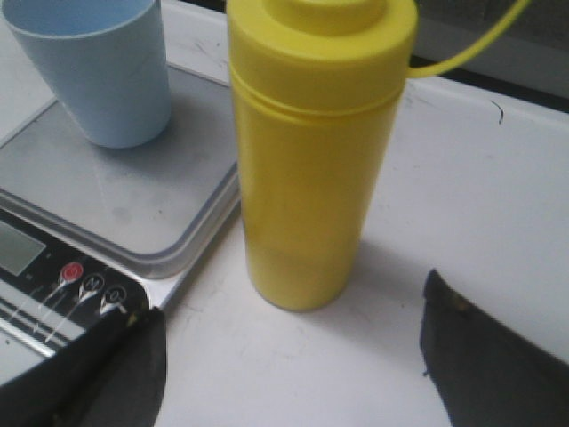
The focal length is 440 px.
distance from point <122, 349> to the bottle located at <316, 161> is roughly 8.9 centimetres
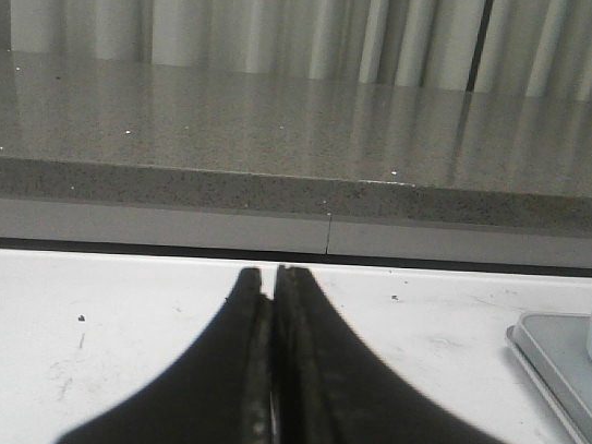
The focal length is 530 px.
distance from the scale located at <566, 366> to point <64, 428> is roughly 33.6 centimetres
